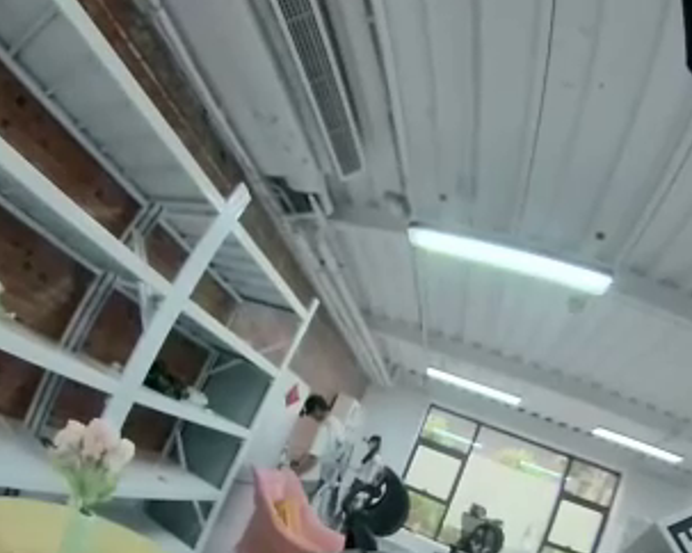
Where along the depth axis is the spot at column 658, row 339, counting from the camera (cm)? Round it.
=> ~223 cm.
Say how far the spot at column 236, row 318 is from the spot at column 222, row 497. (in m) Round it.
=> ~1.30 m.
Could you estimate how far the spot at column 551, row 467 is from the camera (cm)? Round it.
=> ~456 cm.
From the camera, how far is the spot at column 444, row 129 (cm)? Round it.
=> ~194 cm.
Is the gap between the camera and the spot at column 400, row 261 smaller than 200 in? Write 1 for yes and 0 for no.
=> 1
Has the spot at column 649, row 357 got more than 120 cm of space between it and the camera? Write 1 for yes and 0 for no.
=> 1
